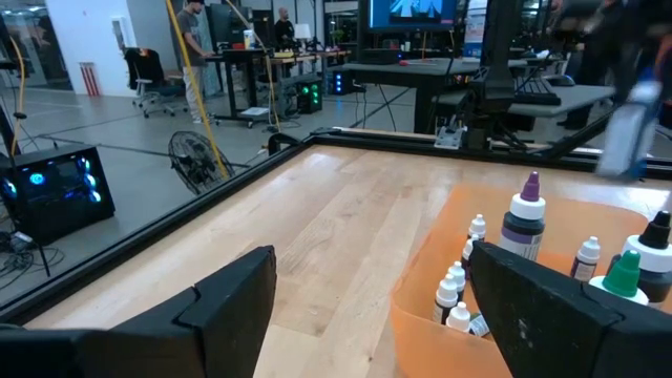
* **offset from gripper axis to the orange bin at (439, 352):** right by 57 mm / down by 121 mm
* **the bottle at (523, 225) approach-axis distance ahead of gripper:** 139 mm
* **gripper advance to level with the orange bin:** 79 mm
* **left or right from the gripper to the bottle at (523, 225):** right
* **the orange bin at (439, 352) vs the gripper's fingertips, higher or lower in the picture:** lower
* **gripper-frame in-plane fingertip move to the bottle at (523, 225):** right by 131 mm / down by 56 mm
